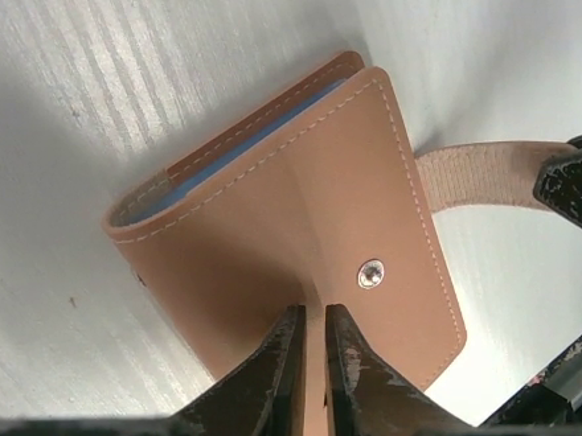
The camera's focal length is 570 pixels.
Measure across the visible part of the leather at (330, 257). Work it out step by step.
Actual size ~ 7.4 cm
Edges: (195, 353), (423, 193)
Size in pixels = sqrt((423 - 195)**2 + (353 - 193)**2) = 279 px
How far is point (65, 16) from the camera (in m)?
0.109
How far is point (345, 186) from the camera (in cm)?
14.3
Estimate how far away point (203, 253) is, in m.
0.128
